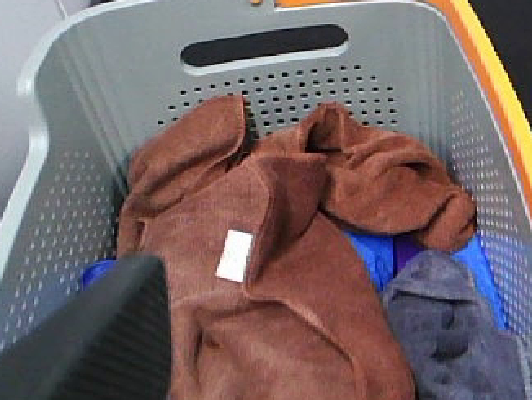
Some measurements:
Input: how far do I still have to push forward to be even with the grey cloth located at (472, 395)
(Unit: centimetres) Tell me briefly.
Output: I'd say 21.3 cm.
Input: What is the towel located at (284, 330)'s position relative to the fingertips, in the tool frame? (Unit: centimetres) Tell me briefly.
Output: 4.4 cm to the left, 18.6 cm down and 24.4 cm forward, gripper frame.
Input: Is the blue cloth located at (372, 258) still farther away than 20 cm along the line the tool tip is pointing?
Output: yes
